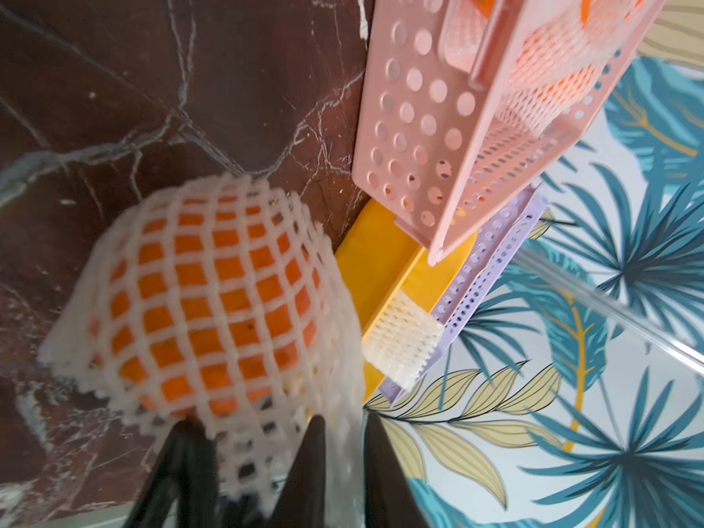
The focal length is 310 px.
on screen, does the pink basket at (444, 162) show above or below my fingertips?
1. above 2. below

1

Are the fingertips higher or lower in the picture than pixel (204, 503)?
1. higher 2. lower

1

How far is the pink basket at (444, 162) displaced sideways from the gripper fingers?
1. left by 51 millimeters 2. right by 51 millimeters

2

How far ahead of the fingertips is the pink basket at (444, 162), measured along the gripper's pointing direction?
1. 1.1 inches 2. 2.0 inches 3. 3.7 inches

3

